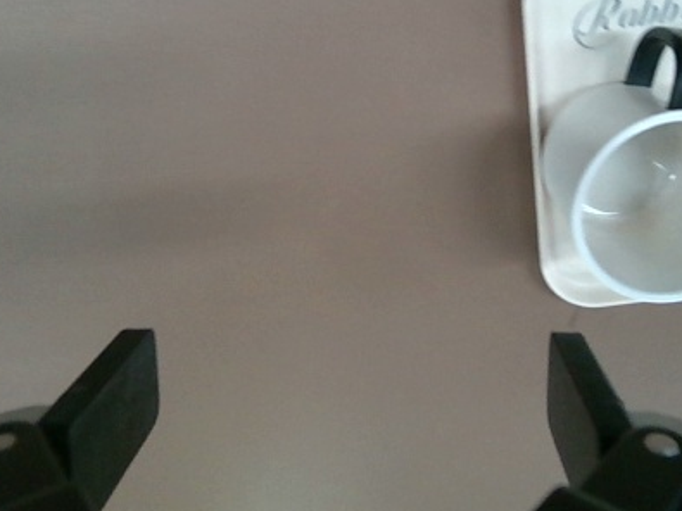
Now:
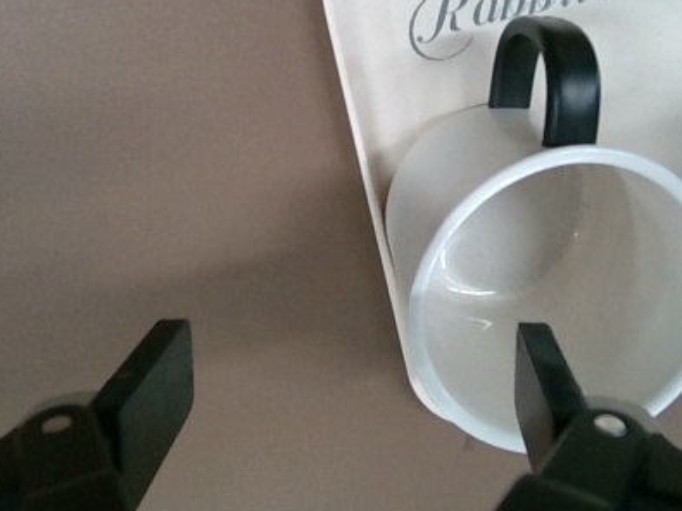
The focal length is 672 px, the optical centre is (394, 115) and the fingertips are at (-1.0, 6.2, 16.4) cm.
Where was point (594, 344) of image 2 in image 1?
[676, 250]
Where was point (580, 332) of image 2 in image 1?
[668, 243]
